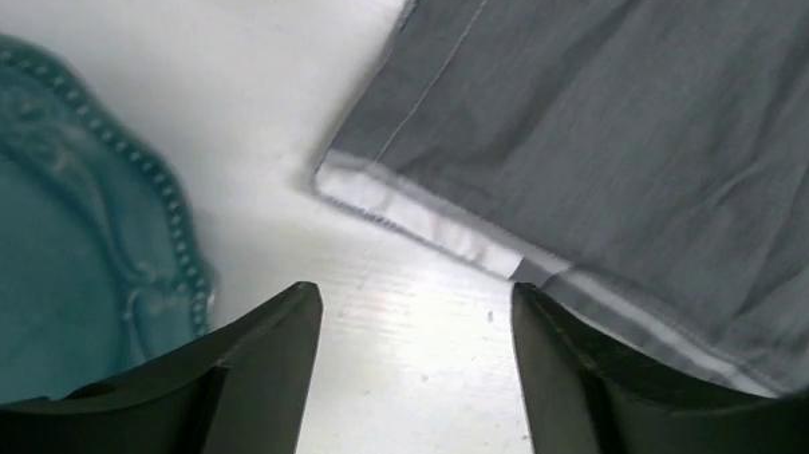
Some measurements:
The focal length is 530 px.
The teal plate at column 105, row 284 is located 11 cm from the end effector's fingertips.
